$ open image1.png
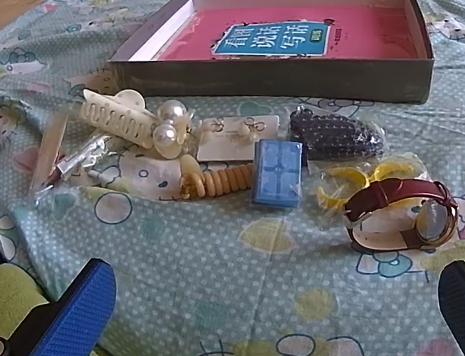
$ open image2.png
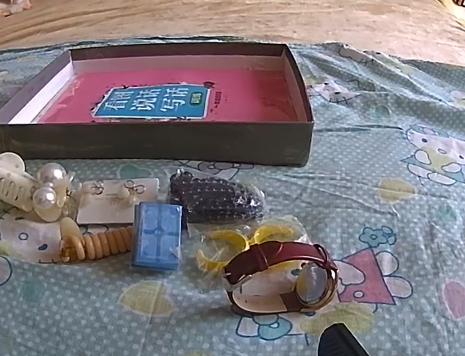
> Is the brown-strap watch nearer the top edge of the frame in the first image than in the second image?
yes
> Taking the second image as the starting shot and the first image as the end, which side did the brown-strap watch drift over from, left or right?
left
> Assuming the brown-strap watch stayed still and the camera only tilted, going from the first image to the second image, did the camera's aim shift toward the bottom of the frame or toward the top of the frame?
toward the top of the frame
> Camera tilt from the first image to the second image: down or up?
up
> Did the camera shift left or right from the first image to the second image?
right
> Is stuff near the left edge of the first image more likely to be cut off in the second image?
yes
